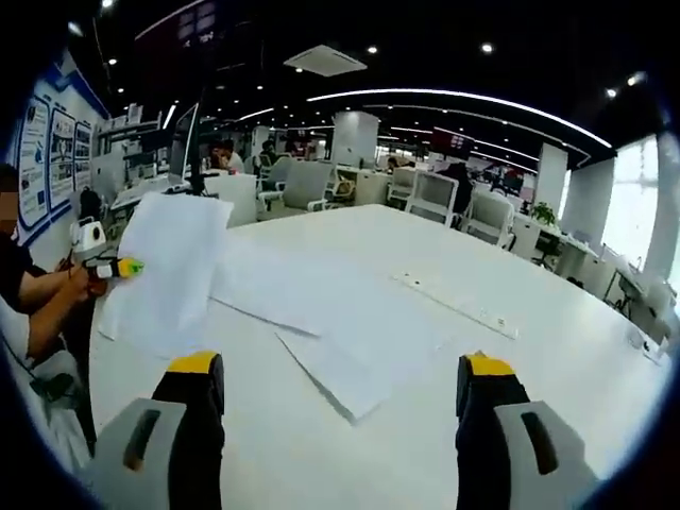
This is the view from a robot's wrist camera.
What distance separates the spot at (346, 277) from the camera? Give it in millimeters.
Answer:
about 433 mm
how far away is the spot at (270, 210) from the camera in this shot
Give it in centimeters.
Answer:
about 209.0 cm
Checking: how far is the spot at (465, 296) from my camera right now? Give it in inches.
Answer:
about 16.0 in
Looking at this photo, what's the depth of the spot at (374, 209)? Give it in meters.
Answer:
about 1.009 m
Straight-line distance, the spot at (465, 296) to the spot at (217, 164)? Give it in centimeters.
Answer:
about 368.7 cm
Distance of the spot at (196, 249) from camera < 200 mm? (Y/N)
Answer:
N
